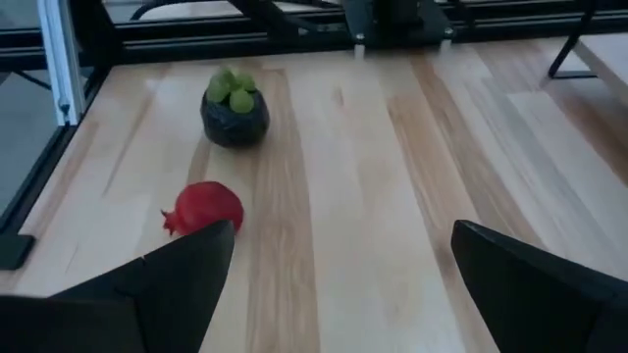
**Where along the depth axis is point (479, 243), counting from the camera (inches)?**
Maybe 3.6 inches.

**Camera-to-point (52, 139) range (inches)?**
12.3 inches, roughly.

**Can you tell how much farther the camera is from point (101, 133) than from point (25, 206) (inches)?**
Around 2.1 inches, I think.

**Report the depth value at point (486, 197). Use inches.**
Somewhere near 10.1 inches.

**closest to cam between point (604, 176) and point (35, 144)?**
Point (604, 176) sits closer.

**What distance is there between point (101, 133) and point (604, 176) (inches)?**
Roughly 18.2 inches in a straight line.

